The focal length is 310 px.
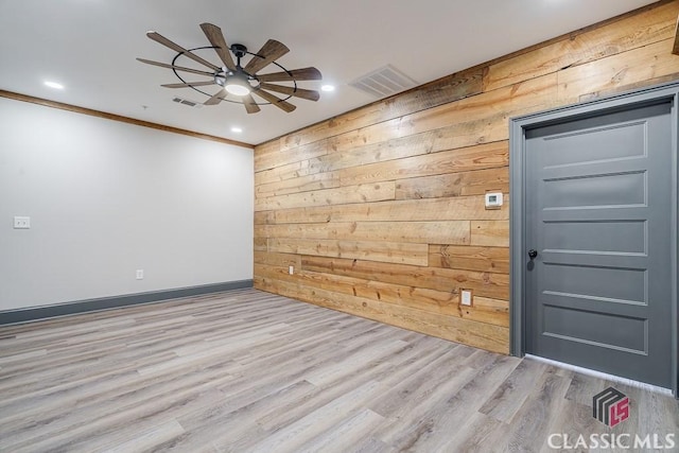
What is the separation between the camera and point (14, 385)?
2.17 m

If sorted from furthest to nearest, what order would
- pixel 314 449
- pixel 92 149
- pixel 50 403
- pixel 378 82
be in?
1. pixel 92 149
2. pixel 378 82
3. pixel 50 403
4. pixel 314 449

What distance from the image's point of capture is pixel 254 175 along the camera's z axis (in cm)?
578

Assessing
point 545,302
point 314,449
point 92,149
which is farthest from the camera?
point 92,149

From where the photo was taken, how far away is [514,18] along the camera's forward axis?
7.39 ft

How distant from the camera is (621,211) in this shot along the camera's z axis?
226 cm

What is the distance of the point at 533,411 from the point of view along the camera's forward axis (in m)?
1.88

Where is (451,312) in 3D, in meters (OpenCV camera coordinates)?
(1.11, 0.85, 3.02)

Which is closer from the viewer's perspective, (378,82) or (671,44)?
(671,44)

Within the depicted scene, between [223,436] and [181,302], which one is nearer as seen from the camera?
[223,436]

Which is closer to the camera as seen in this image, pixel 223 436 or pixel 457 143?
pixel 223 436

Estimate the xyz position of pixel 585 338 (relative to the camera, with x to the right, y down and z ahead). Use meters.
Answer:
(1.95, 0.89, 2.42)

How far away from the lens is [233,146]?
218 inches

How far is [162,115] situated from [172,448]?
4137 mm

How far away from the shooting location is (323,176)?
4.42 meters

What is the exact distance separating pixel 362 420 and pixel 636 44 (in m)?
3.13

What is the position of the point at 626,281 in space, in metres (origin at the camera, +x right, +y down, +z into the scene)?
(2.12, 0.41, 2.25)

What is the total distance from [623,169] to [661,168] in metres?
0.19

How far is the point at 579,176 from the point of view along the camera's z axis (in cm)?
245

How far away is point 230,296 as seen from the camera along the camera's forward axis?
505 centimetres

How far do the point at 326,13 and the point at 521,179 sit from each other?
207 cm

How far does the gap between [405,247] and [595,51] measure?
2.26 meters

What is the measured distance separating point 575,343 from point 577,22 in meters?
2.47
